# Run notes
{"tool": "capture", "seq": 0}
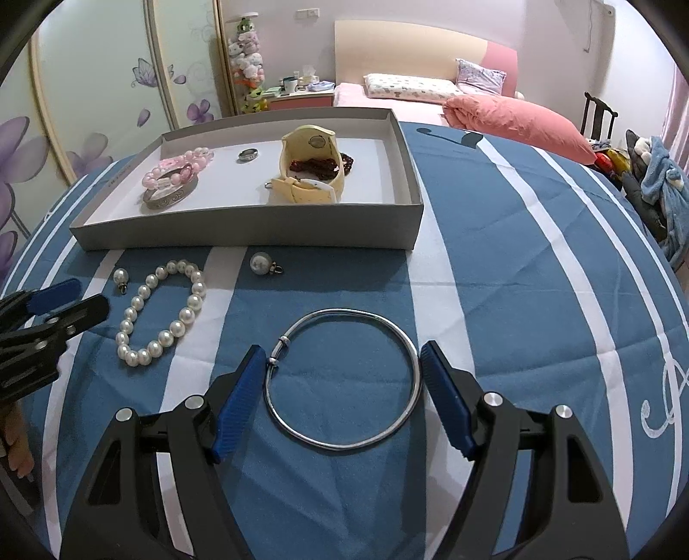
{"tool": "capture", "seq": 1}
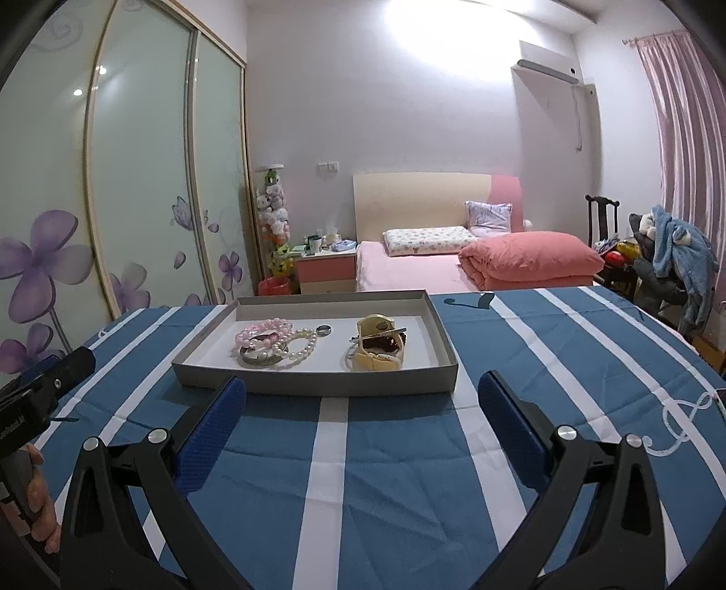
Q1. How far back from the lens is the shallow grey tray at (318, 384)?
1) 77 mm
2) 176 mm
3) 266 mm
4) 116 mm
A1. 3

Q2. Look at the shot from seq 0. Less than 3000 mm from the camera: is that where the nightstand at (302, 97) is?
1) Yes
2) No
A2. 1

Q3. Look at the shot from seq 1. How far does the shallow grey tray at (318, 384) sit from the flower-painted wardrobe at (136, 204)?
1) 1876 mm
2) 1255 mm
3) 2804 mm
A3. 2

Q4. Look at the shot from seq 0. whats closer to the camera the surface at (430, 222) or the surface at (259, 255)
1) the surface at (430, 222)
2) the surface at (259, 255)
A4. 2

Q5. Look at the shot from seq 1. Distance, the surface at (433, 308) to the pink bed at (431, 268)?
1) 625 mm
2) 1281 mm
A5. 2

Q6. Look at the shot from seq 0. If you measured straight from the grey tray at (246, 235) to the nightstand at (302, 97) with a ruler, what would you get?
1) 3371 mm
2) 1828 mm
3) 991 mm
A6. 2

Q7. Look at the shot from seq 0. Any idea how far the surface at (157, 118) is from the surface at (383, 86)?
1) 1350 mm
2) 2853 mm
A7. 1

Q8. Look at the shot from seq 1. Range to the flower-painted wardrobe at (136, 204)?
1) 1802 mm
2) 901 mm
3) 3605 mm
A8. 2

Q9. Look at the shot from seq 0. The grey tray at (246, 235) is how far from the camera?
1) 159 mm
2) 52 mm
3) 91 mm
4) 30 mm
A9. 1

